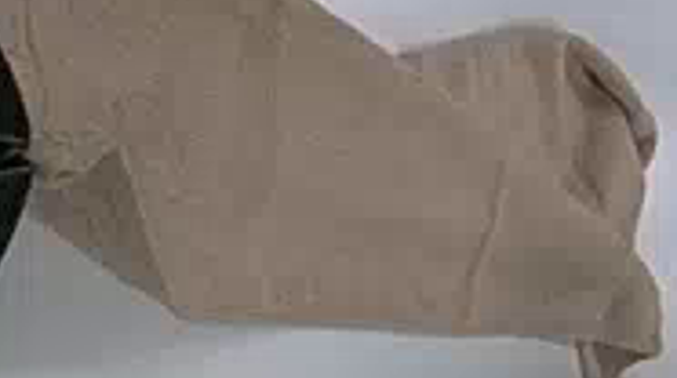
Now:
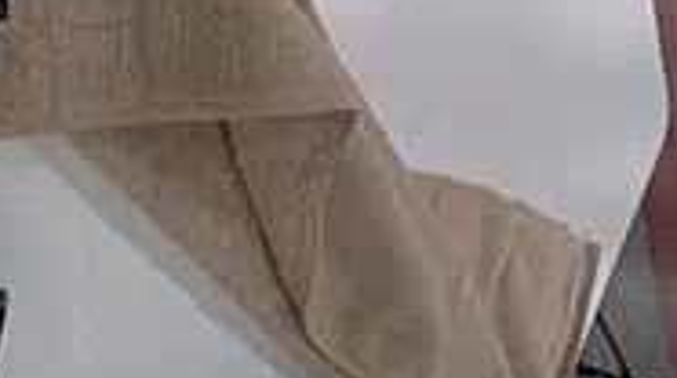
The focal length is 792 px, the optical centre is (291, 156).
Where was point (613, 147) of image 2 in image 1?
out of view
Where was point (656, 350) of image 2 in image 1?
out of view
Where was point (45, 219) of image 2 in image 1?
out of view
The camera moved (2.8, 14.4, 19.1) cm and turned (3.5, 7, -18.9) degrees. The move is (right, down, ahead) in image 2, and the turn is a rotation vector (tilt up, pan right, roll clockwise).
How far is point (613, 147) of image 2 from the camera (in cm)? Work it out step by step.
In image 1: out of view, so can't triangulate
Estimated depth: about 71.3 cm
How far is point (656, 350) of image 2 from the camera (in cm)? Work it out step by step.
In image 1: out of view, so can't triangulate
Estimated depth: about 458.1 cm
